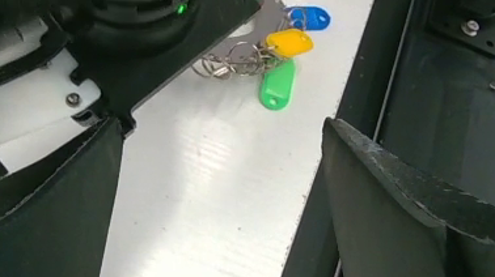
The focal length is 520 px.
Should the green-tagged key @ (276, 88) go left or right, in this view, to end up in line with the gripper? Answer: left
In terms of horizontal position, does the blue-tagged key @ (305, 17) sit left of the gripper? Return a boolean. Answer: False
From the camera's view, is my hand to the right of the yellow-tagged key @ (288, 43)? Return a boolean. Answer: False
Would the gripper's fingertips pass the yellow-tagged key @ (288, 43) on a forward move of 310 mm? Return a boolean. Answer: True
Should the green-tagged key @ (276, 88) go down or up in the frame in order to reach the blue-tagged key @ (305, 17)? Answer: up
